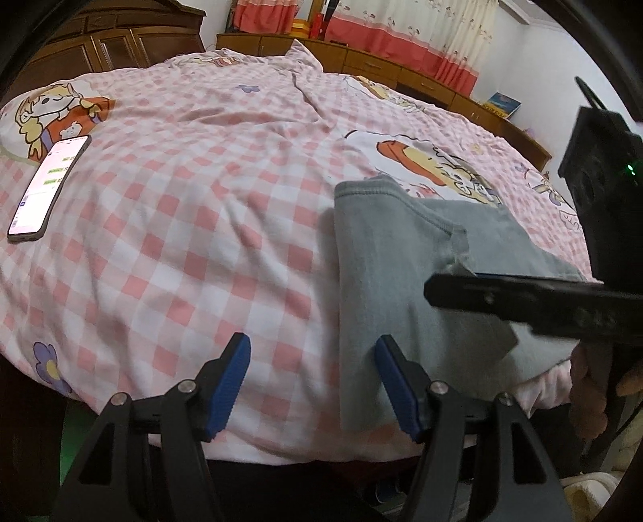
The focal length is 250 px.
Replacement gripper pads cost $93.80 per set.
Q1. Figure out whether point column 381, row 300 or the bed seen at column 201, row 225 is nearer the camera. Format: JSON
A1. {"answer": "point column 381, row 300"}

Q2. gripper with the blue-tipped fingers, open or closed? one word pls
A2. open

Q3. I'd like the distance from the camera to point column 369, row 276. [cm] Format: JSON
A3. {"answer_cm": 13.7}

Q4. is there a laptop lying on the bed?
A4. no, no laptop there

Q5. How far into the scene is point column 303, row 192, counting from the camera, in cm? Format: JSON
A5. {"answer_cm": 19.0}

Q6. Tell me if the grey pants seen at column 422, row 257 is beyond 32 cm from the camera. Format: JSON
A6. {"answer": false}

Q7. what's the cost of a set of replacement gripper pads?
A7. A set of replacement gripper pads costs $93.80.

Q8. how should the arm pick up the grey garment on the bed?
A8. pinch a folded edge, lift gently

